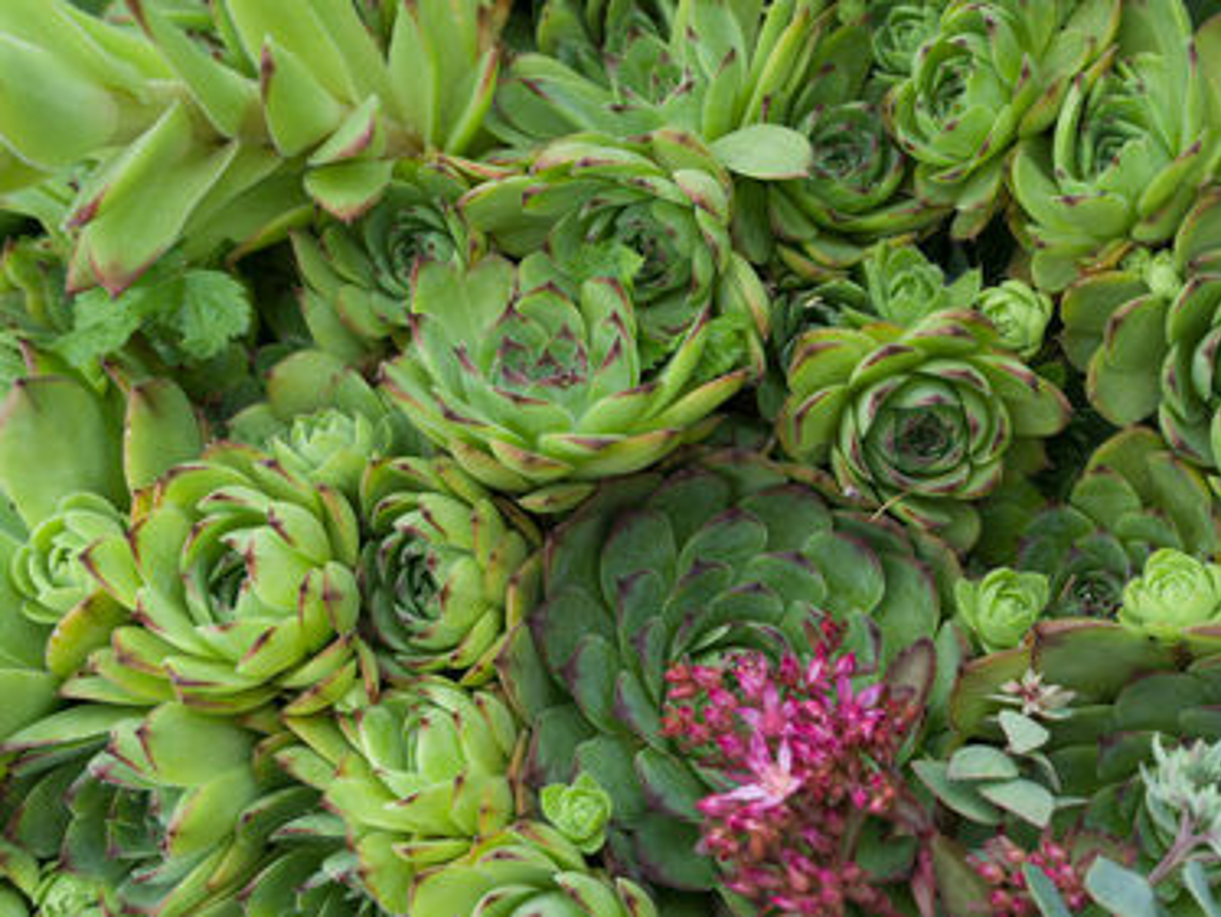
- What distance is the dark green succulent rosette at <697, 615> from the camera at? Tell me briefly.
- I'd say 20.0 inches.
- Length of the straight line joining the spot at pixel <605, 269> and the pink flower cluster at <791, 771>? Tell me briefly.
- Close to 5.3 inches.
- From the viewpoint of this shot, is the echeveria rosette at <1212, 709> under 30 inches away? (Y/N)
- Y
